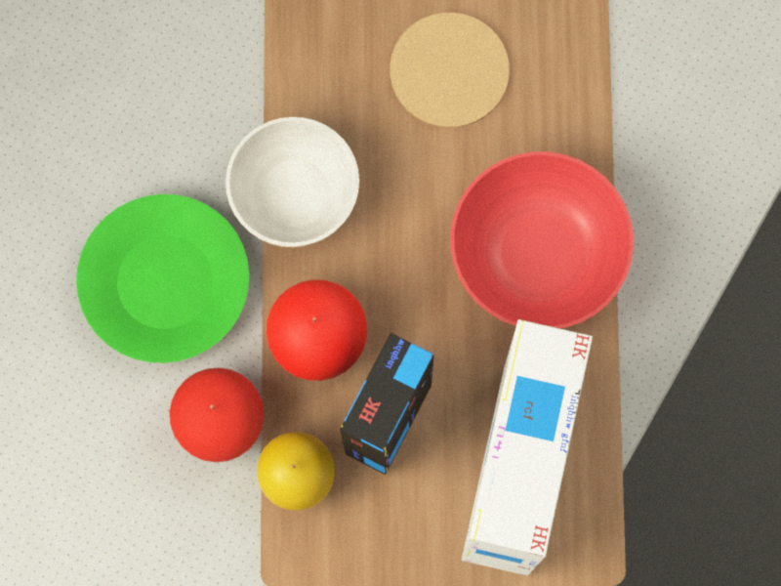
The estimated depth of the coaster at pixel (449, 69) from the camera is 5.6 feet.
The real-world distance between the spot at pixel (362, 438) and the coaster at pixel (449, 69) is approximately 1.2 feet.
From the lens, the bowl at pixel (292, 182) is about 5.5 feet away.
